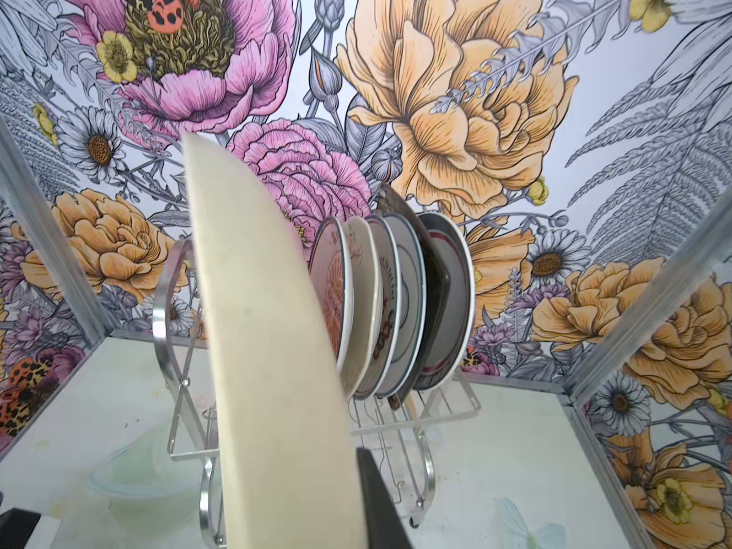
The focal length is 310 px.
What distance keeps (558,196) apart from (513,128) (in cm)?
14.0

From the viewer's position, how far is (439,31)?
17.03 inches

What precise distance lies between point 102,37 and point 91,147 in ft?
0.56

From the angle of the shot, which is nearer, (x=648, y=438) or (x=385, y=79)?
(x=385, y=79)

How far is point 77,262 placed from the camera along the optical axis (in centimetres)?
62.9

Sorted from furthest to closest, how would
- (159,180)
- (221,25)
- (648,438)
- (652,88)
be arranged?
(648,438)
(159,180)
(652,88)
(221,25)

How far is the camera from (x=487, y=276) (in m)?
0.64

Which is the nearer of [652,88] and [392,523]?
[392,523]

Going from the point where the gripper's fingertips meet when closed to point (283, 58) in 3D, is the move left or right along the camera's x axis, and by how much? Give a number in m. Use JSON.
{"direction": "left", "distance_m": 0.109}

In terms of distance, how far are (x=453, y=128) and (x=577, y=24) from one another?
0.17 m

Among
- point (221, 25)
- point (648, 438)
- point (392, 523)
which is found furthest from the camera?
point (648, 438)

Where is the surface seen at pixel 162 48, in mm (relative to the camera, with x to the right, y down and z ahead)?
(-297, -305, 431)

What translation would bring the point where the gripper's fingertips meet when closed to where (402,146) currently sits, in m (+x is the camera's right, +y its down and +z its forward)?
(0.066, -0.244, 0.418)

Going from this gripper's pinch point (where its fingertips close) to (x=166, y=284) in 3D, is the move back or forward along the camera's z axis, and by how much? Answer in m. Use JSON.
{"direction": "forward", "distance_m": 0.192}

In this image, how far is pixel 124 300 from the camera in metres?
0.69

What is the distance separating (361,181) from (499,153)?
21.9 cm

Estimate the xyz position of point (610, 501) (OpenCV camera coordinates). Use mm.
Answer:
(445, 391, 596)

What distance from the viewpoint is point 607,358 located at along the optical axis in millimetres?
719

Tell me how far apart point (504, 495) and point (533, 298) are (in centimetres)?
35.3

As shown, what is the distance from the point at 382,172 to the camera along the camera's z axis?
0.53 m

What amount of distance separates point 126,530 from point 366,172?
66.6cm

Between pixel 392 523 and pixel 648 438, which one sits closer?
pixel 392 523

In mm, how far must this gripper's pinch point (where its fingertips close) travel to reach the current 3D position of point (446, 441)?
625

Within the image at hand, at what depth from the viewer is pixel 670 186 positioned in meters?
0.54

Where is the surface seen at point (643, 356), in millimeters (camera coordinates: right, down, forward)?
(544, 153, 666)

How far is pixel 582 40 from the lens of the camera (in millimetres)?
441

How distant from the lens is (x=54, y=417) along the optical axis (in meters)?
0.54
